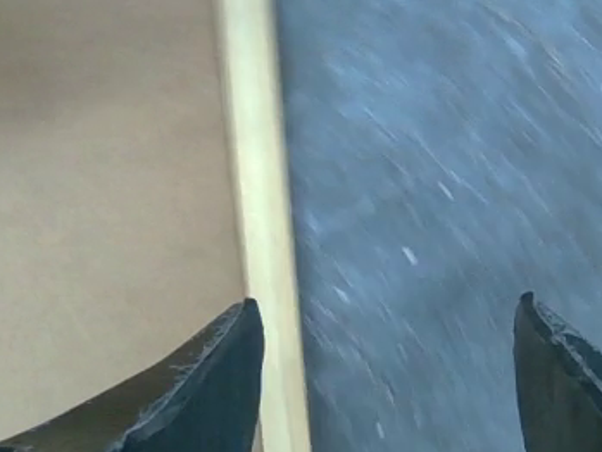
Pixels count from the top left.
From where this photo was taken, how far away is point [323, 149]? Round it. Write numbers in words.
Twenty-six centimetres
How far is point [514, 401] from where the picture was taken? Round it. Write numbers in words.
Twenty-seven centimetres
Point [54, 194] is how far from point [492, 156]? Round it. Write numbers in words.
Fifteen centimetres
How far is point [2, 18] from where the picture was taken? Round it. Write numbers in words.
Twenty-four centimetres
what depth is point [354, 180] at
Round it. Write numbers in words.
Twenty-six centimetres
